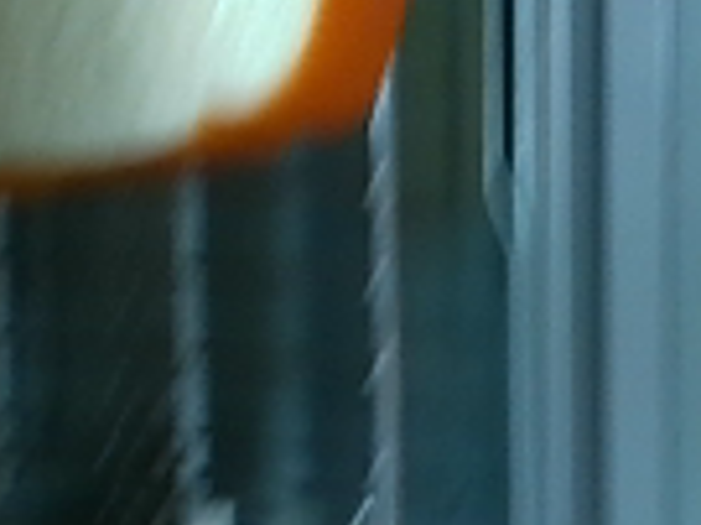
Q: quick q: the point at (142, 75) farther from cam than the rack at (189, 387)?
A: No.
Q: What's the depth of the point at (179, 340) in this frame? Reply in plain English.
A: The camera is 41.2 cm from the point at (179, 340).
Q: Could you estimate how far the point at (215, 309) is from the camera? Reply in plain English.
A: Maybe 40.2 cm.
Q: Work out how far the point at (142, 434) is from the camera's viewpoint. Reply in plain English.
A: 42.1 cm from the camera.
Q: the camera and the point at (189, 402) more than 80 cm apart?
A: No.
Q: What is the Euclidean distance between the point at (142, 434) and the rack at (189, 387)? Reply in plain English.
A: I get 2.2 cm.
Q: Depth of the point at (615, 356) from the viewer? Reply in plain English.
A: About 32.5 cm.
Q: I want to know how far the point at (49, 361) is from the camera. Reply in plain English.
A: Depth: 45.0 cm.
